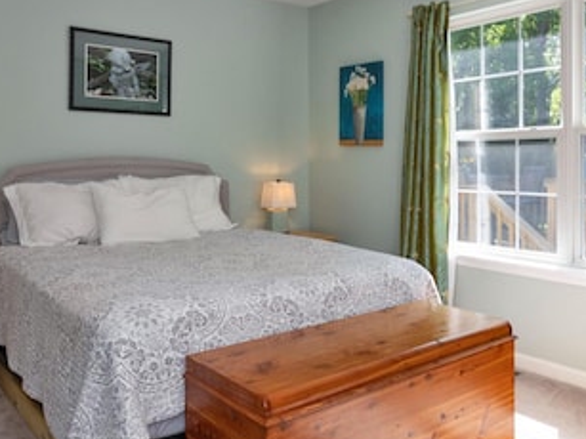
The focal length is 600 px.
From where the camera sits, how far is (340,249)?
311 centimetres

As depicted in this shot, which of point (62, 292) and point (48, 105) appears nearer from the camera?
point (62, 292)

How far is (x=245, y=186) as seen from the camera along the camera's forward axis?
4702 mm

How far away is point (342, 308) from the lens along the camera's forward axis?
2421 mm

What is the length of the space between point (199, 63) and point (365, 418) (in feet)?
10.6

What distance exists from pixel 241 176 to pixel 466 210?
176 cm

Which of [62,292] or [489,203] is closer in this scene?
[62,292]

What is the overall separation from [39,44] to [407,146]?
2.43 m

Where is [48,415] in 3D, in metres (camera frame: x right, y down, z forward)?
(-0.88, 0.70, 2.28)

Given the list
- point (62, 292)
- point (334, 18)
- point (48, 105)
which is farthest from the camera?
point (334, 18)

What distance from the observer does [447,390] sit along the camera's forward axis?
205 centimetres

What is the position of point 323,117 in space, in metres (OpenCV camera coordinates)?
(0.25, -0.83, 4.80)

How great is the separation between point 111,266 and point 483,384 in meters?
1.62

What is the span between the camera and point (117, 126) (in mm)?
4106

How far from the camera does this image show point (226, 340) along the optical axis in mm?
2088

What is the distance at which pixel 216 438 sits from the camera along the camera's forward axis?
71.4 inches

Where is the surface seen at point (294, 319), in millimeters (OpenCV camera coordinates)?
(11, 367, 2269)

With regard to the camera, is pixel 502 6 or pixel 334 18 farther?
pixel 334 18

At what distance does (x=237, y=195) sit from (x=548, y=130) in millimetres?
2341

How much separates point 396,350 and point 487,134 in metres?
2.11

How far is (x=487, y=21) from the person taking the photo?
11.7 feet

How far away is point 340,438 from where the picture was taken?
1.77 m

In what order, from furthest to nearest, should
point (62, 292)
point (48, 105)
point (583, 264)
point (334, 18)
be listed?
1. point (334, 18)
2. point (48, 105)
3. point (583, 264)
4. point (62, 292)
